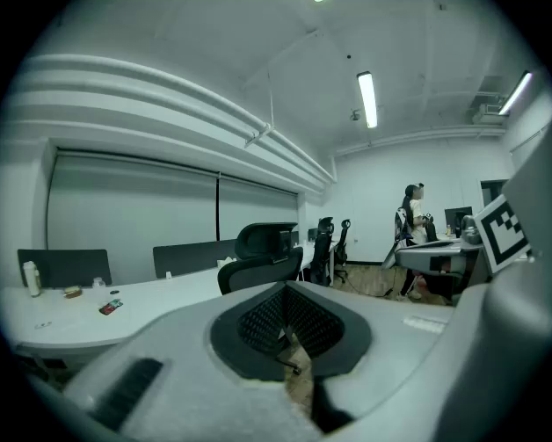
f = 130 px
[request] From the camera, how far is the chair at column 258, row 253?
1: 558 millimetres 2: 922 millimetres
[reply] 1: 558 millimetres
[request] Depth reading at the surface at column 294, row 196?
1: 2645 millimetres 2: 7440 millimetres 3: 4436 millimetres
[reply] 1: 2645 millimetres
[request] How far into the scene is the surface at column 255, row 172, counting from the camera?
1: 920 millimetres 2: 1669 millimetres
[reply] 2: 1669 millimetres
